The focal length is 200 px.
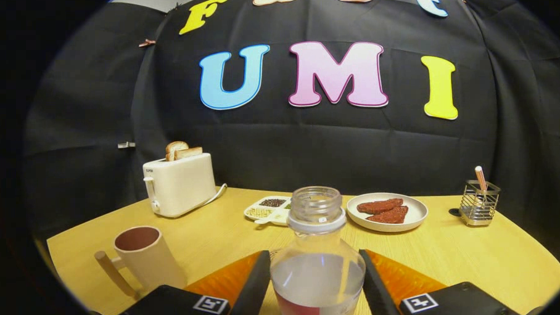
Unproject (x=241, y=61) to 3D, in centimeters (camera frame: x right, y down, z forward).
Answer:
(-17.2, -44.3, 72.3)

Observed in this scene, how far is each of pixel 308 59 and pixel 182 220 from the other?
708mm

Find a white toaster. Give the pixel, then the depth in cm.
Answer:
[179,183], 49.9 cm

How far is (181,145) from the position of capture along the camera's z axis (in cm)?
58.7

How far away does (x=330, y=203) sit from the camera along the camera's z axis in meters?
0.100

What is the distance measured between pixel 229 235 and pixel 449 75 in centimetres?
91.4

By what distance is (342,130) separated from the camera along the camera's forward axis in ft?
2.100

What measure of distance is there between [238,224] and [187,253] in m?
0.153

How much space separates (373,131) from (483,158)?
493 mm

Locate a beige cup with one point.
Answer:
[145, 257]

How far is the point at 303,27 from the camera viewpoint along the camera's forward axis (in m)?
0.630

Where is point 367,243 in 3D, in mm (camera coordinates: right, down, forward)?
(163, 191, 329)

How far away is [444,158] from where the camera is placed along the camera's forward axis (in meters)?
0.539

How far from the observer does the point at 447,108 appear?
1.687ft

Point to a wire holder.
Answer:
(479, 203)

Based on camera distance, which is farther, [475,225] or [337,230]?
[475,225]

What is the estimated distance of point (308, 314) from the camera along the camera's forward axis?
91mm

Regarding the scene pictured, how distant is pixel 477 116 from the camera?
1.546ft

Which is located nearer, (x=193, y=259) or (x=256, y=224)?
(x=193, y=259)

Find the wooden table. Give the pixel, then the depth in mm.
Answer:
(213,237), 388 mm

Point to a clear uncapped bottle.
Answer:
[317,286]

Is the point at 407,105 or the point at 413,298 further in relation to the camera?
the point at 407,105

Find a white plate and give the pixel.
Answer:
(411, 219)
